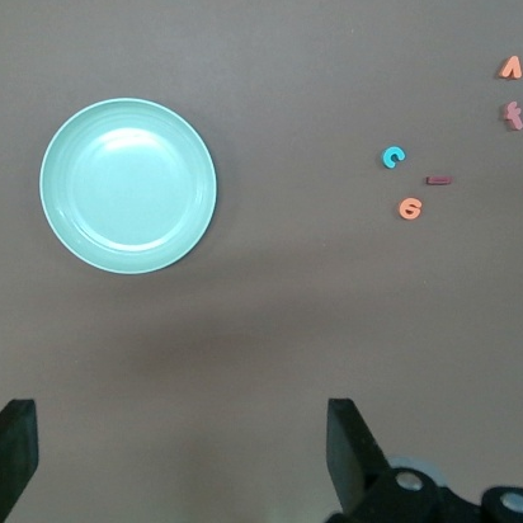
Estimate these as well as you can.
How much should the hand move in the plane perpendicular to the gripper's axis to point right at the green plate seen at (127, 185)? Answer in centimetres. Leave out the unit. Count right and up as positive. Answer: -9.1, 7.0
What is the forward (approach-axis) distance from the jaw tips to the green plate seen at (127, 185)? Answer in centimetres. Leave out the unit. Answer: 41.1
